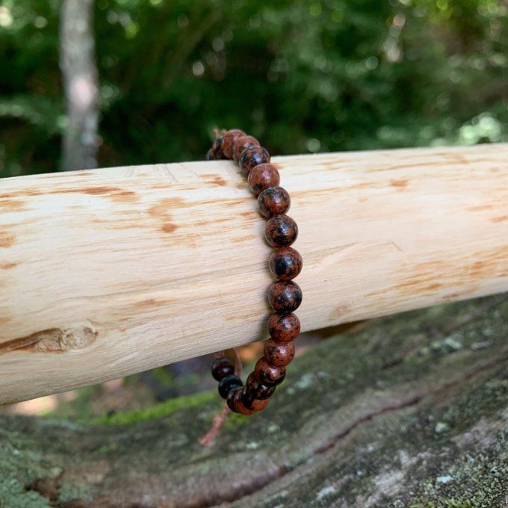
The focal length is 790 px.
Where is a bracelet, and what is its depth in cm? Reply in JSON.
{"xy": [279, 267], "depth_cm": 18.3}
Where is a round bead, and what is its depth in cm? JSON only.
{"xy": [285, 296], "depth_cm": 18.4}
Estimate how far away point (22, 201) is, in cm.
17.4
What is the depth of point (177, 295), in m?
0.178
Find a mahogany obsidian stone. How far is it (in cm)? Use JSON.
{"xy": [285, 263], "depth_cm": 18.3}
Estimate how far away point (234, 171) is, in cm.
20.5
